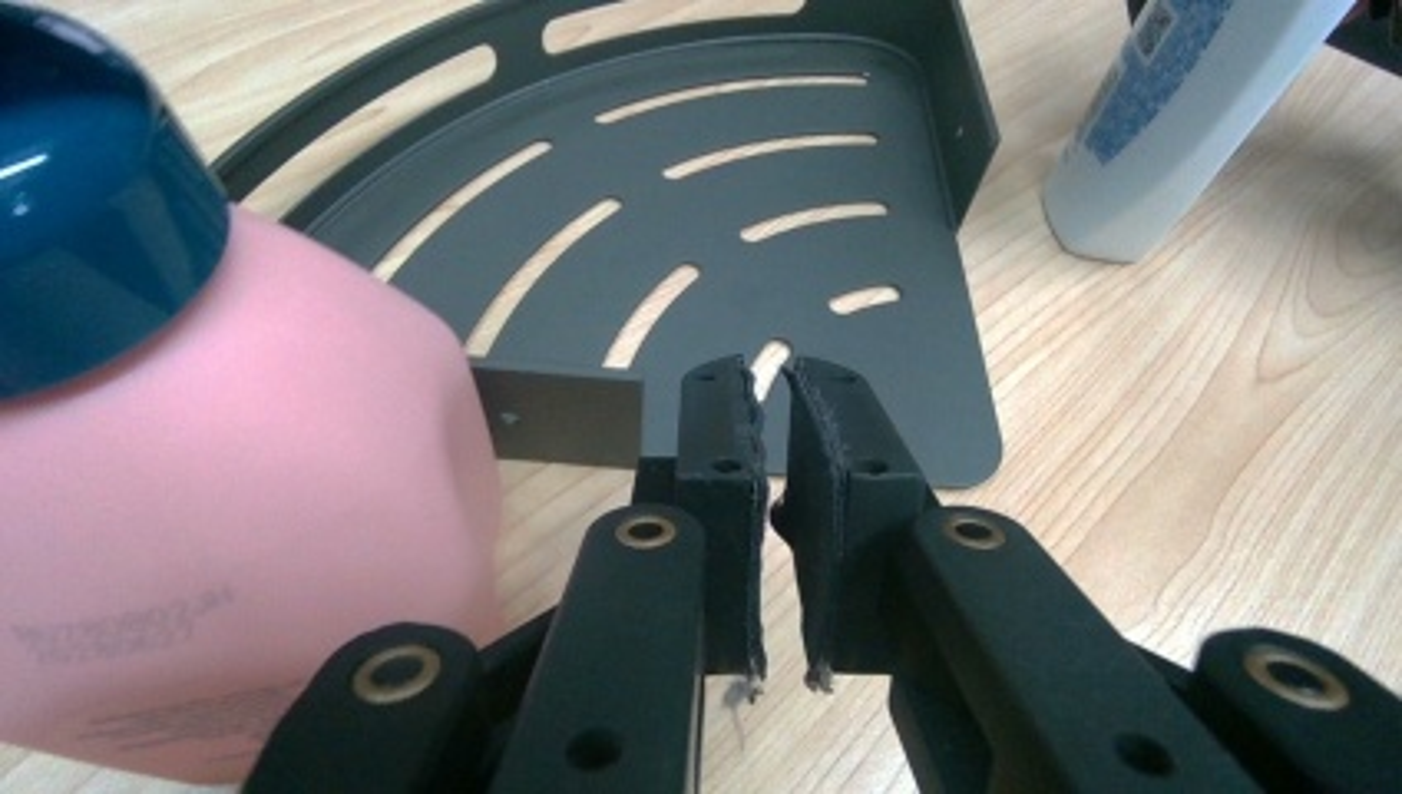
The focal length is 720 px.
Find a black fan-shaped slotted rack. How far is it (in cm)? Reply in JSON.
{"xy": [739, 160], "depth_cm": 26.5}
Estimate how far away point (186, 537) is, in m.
0.080
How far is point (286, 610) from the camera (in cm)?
8.8
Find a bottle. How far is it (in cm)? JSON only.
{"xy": [1215, 57], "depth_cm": 18.9}
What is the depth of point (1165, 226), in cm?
23.2
